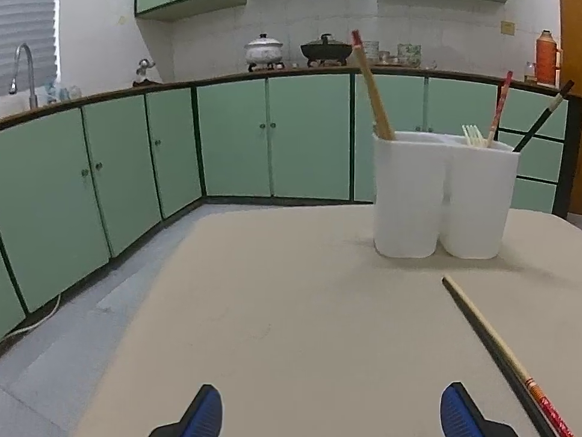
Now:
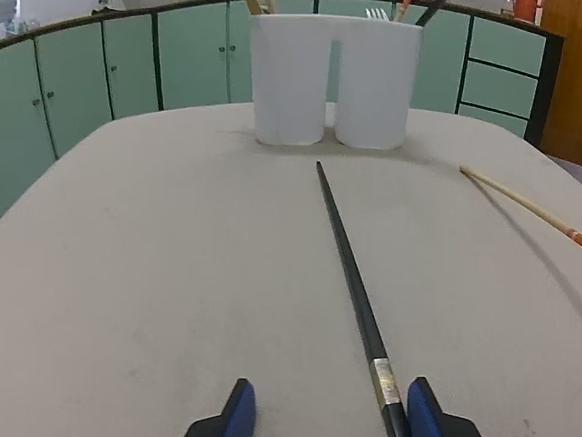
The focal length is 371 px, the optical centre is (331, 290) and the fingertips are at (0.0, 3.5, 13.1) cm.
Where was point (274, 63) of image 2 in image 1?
[400, 187]
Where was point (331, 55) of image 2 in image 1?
[446, 178]
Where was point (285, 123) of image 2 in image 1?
[406, 238]
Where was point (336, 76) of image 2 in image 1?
[448, 195]
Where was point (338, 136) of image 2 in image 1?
[446, 247]
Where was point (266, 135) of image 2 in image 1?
[389, 249]
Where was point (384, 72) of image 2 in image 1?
[489, 194]
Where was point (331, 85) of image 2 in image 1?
[444, 203]
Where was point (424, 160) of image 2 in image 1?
[518, 268]
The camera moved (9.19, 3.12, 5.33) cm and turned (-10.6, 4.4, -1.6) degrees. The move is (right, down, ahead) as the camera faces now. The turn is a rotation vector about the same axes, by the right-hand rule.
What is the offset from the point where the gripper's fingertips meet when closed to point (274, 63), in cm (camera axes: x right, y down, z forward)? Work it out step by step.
Match in image 1: (400, 187)
Lens distortion: too large to triangulate
Depth by eye ≈ 26.7 cm
Right of the camera ≈ -4.7 cm
Down from the camera ≈ -19.1 cm
From the fingertips = (right, down, depth) − fingertips = (-4.7, -19.1, 26.7) − (0.0, 3.5, 13.1) = (-4.7, -22.6, 13.6) cm
Between the fingers? no
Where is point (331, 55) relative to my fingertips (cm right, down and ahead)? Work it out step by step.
Match in image 1: (446, 178)
Lens distortion: too large to triangulate
Depth by eye ≈ 26.7 cm
Right of the camera ≈ 0.1 cm
Down from the camera ≈ -19.8 cm
From the fingertips = (right, down, depth) − fingertips = (0.1, -19.8, 26.7) − (0.0, 3.5, 13.1) = (0.1, -23.3, 13.6) cm
Between the fingers? no
